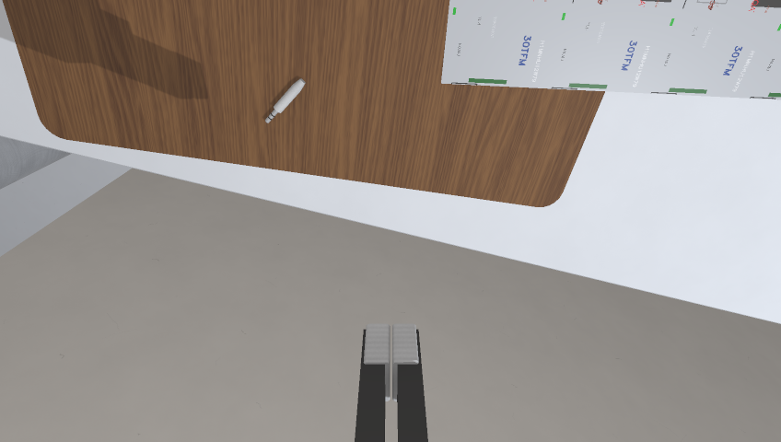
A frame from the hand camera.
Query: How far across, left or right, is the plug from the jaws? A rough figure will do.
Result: 8 cm to the left
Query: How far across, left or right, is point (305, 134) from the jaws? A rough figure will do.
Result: 7 cm to the left
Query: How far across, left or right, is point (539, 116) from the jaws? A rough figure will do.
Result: 12 cm to the right
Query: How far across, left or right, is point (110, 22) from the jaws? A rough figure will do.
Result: 20 cm to the left
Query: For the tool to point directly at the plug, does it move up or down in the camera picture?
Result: up
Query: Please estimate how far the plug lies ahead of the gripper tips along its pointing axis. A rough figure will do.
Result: 19 cm
